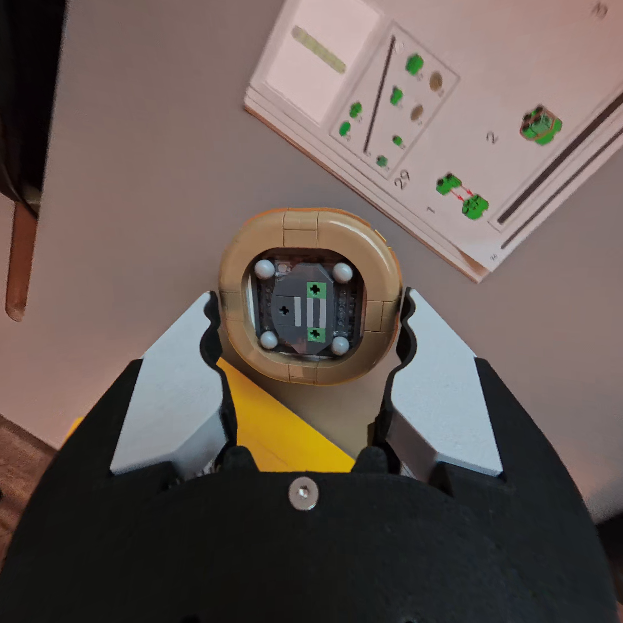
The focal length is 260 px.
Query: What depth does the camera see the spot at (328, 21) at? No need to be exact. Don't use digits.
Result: thirteen centimetres
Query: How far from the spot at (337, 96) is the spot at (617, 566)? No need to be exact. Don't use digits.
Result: thirty-seven centimetres
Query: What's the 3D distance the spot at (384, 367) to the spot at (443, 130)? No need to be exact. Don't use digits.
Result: fifteen centimetres
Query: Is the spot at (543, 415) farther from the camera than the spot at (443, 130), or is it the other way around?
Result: the spot at (543, 415)
